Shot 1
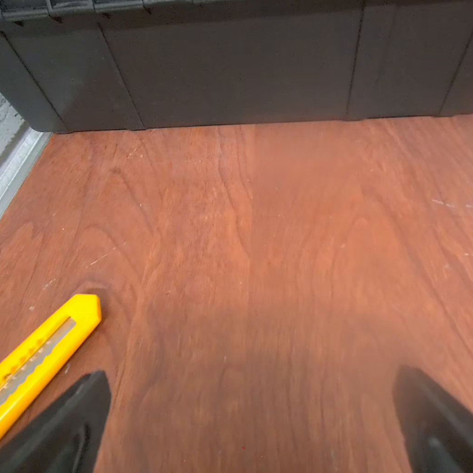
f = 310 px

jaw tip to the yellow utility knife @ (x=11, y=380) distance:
14.4 centimetres
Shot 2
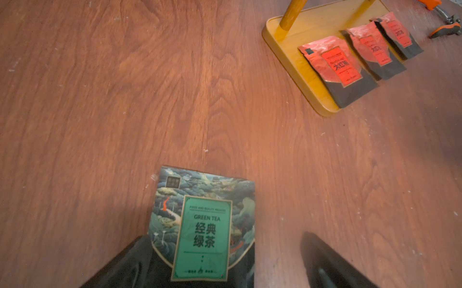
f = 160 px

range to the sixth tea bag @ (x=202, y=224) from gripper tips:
3.2 centimetres
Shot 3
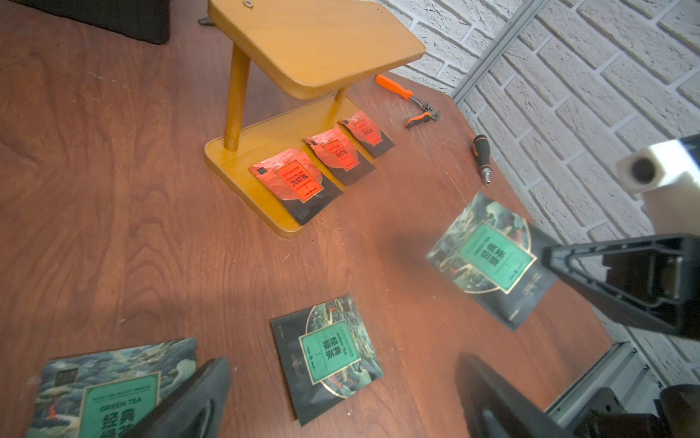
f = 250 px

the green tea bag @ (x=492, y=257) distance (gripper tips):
16.6 centimetres
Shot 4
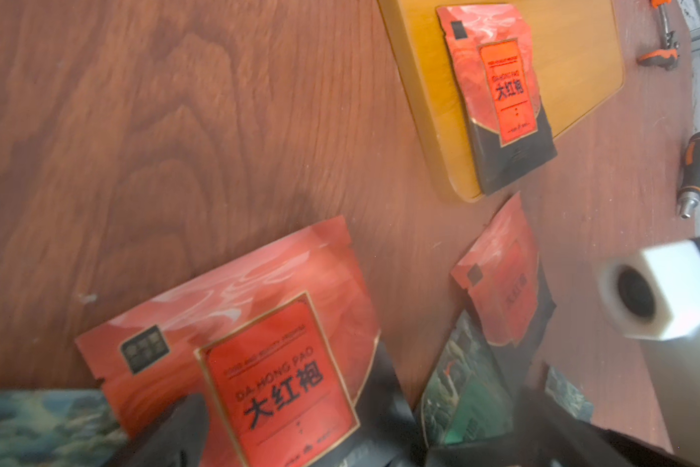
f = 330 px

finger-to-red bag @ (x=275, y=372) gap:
3.3 centimetres
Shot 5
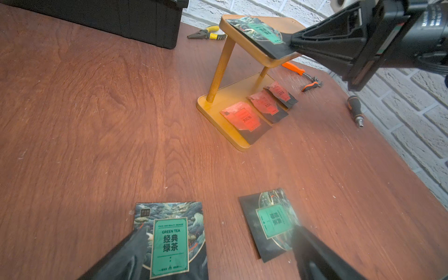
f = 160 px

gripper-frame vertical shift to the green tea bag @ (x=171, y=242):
8.1 centimetres down
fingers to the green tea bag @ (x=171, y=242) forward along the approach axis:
4.7 centimetres
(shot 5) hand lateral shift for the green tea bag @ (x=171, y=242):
5.5 centimetres to the left
